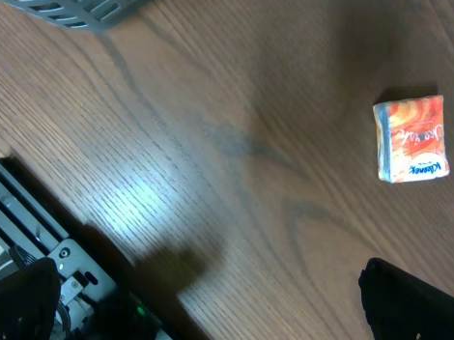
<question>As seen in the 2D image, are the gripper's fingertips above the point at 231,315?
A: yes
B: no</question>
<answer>A</answer>
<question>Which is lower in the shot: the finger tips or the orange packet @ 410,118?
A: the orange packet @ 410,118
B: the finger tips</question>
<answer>B</answer>
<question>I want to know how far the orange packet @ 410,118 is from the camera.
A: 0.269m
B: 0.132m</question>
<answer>A</answer>
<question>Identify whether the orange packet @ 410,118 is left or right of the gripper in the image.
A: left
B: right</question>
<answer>B</answer>
